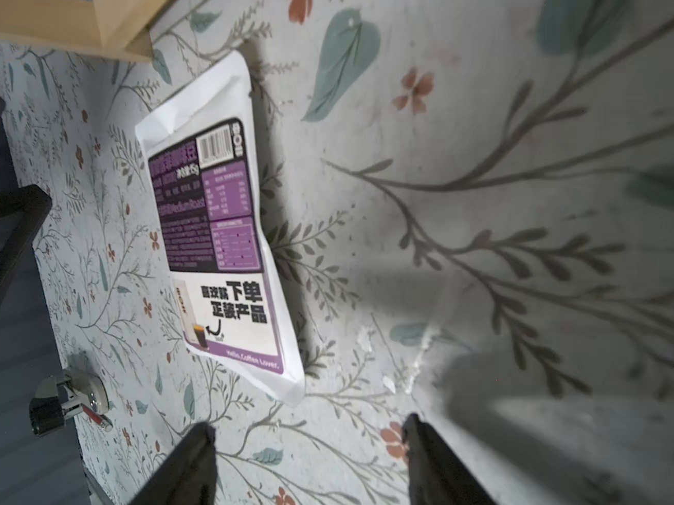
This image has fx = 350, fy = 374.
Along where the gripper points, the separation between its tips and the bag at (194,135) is 8.5cm.
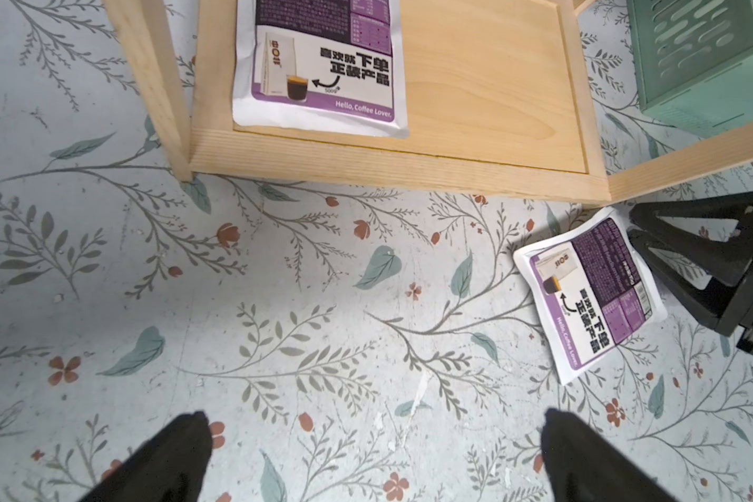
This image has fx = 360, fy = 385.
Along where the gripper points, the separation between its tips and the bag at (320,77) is 14.6cm.
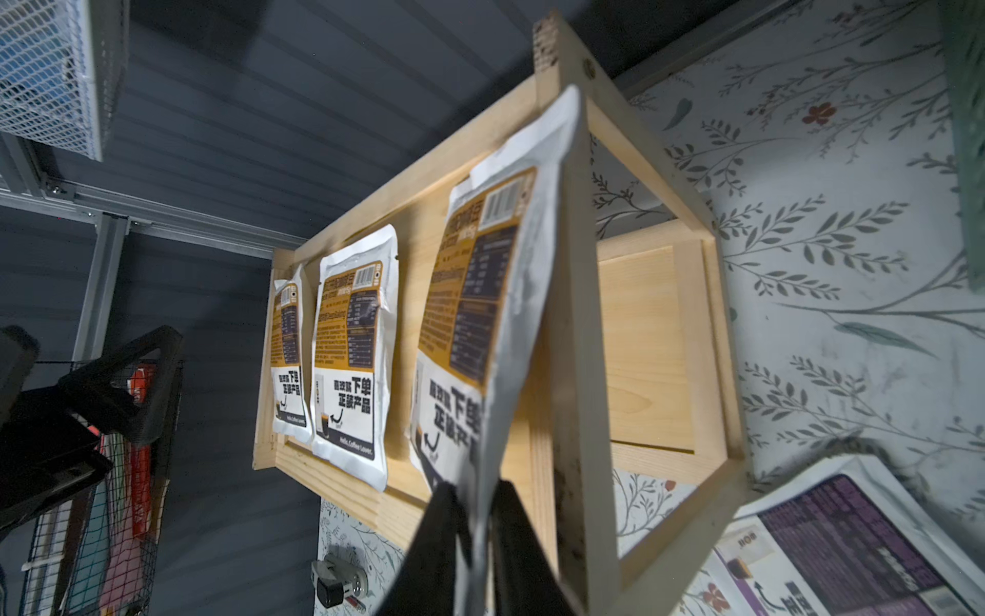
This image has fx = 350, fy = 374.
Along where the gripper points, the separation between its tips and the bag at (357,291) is 11.3cm.
